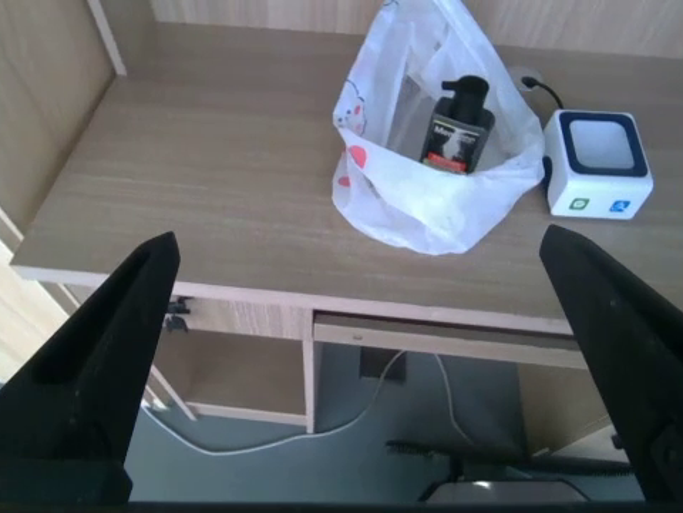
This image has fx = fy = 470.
what depth is point x=293, y=183 at
21.2 in.
What's the camera depth reading for point x=306, y=388?
30.8 in.
Tell me how far into the scene point x=521, y=382 sits, measured from the camera.
43.7 in.
What's the camera-distance offset of point x=157, y=462 beyond point x=665, y=42?
11.1 in.
Which is further off, point x=222, y=54 or point x=416, y=302?
Point x=222, y=54.
